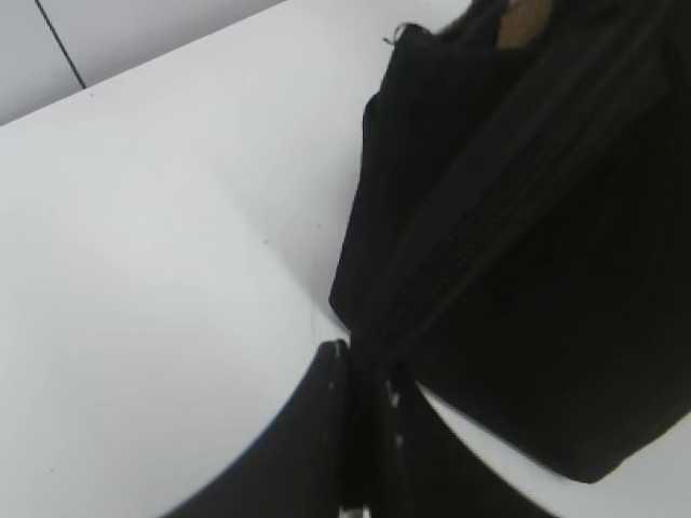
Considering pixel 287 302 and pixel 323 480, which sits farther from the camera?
pixel 287 302

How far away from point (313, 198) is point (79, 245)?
0.460ft

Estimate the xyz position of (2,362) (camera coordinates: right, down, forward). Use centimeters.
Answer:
(-17.6, 6.2, 27.6)

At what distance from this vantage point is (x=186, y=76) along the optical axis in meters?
0.390

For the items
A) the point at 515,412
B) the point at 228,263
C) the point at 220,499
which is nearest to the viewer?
the point at 220,499

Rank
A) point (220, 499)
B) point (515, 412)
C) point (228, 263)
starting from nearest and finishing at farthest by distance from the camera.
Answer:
1. point (220, 499)
2. point (515, 412)
3. point (228, 263)

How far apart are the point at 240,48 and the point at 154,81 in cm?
6.8

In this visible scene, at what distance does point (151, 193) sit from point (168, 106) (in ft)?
0.251

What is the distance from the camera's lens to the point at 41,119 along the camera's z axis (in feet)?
1.201

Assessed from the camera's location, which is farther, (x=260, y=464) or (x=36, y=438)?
(x=36, y=438)

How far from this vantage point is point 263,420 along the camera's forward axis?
0.260 metres

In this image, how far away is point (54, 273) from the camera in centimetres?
30.3

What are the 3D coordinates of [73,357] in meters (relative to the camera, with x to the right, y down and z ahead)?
(-0.140, 0.060, 0.277)

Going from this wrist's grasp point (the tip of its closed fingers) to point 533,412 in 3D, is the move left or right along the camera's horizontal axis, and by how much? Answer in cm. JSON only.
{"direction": "right", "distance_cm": 7.8}

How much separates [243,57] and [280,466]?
0.374 metres

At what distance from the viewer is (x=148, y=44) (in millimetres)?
410

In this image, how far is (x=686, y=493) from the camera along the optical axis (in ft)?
0.789

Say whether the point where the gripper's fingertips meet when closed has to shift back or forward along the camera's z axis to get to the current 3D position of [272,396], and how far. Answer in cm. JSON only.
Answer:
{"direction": "forward", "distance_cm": 14.5}

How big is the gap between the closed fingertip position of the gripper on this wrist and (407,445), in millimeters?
43

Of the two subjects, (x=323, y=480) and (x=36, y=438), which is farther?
(x=36, y=438)

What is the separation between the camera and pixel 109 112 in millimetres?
370

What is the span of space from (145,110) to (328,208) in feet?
0.506

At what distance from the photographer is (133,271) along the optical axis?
0.305 m

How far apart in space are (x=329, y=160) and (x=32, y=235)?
0.603ft

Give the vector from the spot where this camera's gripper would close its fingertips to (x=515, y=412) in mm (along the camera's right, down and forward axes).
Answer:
(72, 43, 114)

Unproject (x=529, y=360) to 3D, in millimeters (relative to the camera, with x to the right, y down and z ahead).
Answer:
(73, 48, 213)

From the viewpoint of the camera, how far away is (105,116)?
0.368 meters
